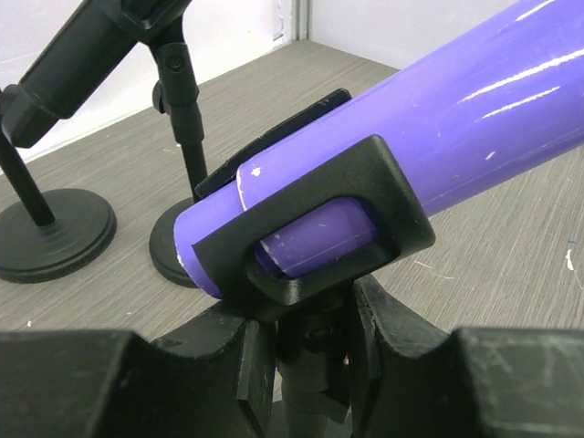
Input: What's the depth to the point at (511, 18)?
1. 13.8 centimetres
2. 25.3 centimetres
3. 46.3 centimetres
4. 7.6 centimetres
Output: 4
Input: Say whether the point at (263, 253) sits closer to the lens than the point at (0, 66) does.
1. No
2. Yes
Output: 2
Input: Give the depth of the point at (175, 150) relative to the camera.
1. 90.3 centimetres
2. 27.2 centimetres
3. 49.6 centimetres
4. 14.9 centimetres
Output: 3
